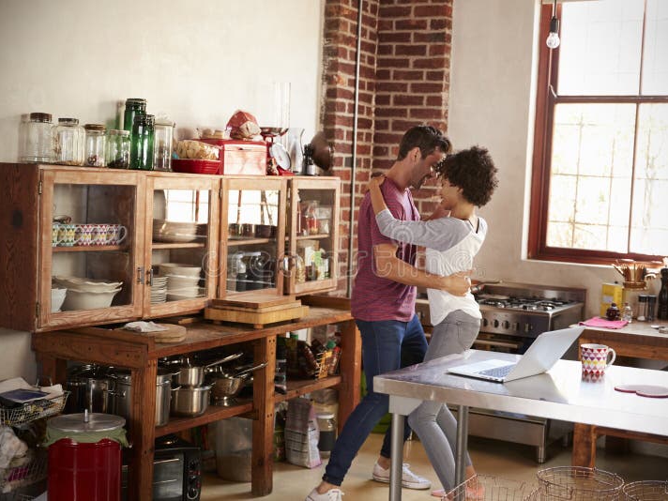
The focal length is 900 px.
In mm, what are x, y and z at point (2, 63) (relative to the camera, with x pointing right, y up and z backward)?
(-1379, 778, -3757)

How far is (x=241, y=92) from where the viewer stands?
515cm

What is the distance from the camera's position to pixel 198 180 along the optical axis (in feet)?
14.1

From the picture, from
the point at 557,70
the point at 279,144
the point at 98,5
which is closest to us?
the point at 98,5

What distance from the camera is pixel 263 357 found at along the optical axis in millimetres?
4512

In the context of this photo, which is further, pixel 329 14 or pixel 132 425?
pixel 329 14

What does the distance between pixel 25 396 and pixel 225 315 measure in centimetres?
111

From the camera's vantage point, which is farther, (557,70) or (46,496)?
(557,70)

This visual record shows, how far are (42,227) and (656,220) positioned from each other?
12.9 ft

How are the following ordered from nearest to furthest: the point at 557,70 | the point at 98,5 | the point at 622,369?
the point at 622,369
the point at 98,5
the point at 557,70

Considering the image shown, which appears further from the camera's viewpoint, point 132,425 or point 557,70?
point 557,70

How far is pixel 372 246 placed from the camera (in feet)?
13.4

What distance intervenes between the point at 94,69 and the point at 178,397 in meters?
1.56

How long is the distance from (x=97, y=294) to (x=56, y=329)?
0.23 meters

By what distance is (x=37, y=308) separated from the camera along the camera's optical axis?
11.9 ft

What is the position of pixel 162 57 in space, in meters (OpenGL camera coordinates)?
(-0.87, 0.98, -4.58)

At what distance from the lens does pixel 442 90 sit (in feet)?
20.2

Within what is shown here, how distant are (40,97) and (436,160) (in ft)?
5.85

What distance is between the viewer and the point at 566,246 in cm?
611

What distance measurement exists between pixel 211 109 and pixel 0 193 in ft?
4.97

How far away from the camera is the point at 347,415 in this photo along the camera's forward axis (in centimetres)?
528

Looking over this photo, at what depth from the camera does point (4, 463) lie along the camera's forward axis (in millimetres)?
3484

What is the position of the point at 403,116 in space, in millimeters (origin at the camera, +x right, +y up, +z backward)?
(484, 925, -6222)
